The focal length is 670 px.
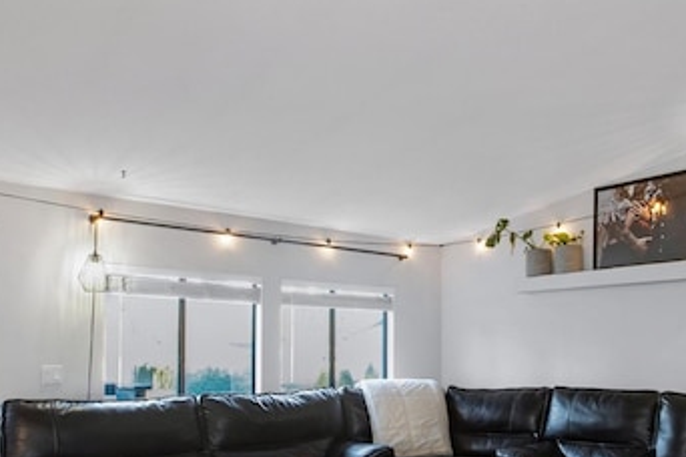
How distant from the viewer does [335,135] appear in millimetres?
3874

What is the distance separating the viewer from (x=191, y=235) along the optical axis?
16.6 ft

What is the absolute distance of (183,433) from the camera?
14.0ft

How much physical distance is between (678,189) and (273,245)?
3.05 meters

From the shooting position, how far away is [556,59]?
313 centimetres

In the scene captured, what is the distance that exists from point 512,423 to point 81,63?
143 inches

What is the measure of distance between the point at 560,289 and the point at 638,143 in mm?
1327

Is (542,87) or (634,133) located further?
(634,133)

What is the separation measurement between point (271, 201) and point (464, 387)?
2.39m

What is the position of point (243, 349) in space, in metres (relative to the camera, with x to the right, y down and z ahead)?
(-0.75, 0.96, 5.27)

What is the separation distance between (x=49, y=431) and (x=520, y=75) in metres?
3.24

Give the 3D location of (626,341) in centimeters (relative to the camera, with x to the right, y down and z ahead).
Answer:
(207, 82, 457)

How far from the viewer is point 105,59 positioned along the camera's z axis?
117 inches

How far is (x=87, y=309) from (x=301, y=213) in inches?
64.1

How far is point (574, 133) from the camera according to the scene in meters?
3.99

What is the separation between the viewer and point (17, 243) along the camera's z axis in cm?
442

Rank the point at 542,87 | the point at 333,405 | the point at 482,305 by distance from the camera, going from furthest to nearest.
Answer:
the point at 482,305 → the point at 333,405 → the point at 542,87

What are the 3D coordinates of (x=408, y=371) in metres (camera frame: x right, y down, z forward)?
(0.60, 1.31, 5.96)

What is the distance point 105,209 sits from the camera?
4.75 metres

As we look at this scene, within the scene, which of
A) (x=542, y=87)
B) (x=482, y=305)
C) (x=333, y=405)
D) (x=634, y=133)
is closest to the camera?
(x=542, y=87)

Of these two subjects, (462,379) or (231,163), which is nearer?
(231,163)

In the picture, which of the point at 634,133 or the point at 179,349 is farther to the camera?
the point at 179,349

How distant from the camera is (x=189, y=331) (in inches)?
199
